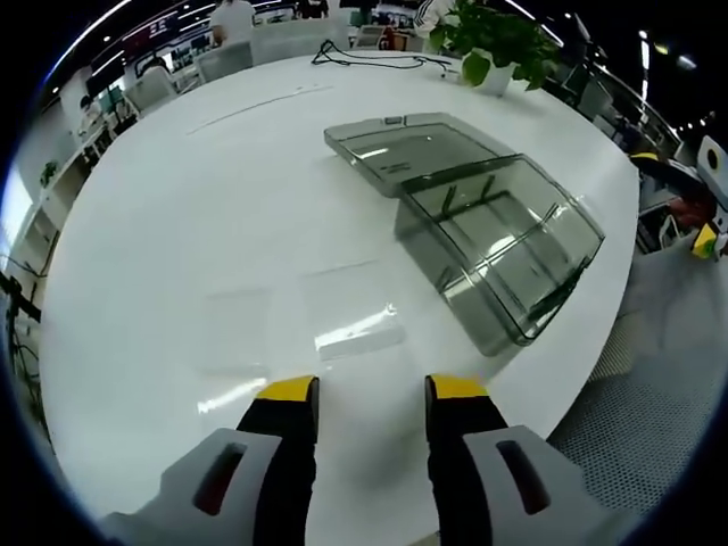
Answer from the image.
Depth to point <347, 379>, please. Answer: 4.8in
From this vantage point, how far off is point <536, 135>? Answer: 13.2in
Camera distance of point <358, 372>? Answer: 4.9in
From where the camera stands, is point <357, 400> or point <544, 249> closer? Answer: Point <357, 400>
Q: distance between point <559, 187> and point <536, 135>? Answer: 11.8in
Find the depth of point <559, 187>. Answer: 6.4in
Depth of point <510, 149> from the viewer? Answer: 7.6in
